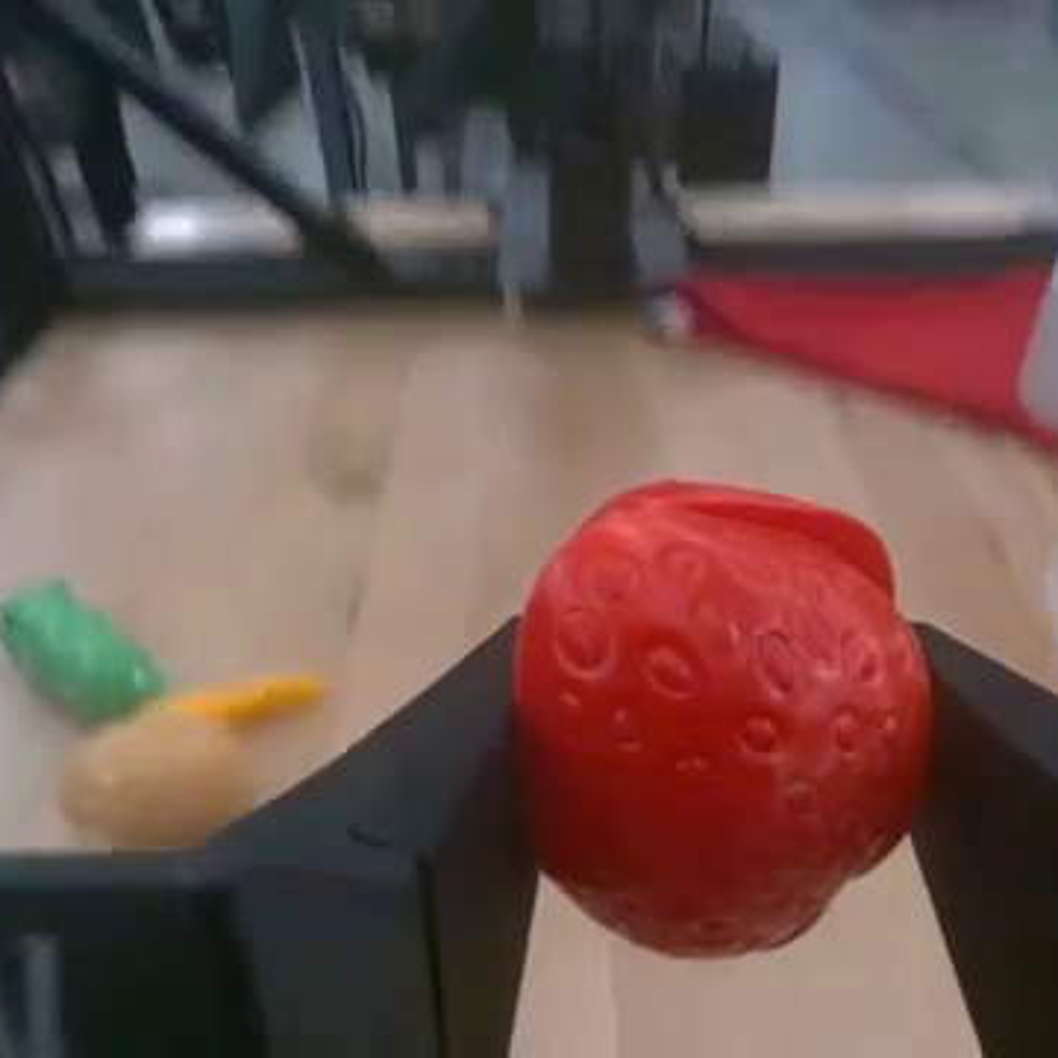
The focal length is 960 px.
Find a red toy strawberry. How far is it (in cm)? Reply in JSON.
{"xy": [724, 677], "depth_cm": 8.1}
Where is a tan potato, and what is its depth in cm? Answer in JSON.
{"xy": [154, 780], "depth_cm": 29.7}
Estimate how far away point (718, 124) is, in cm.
232.5
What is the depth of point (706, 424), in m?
0.523
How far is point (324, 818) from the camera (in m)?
0.062
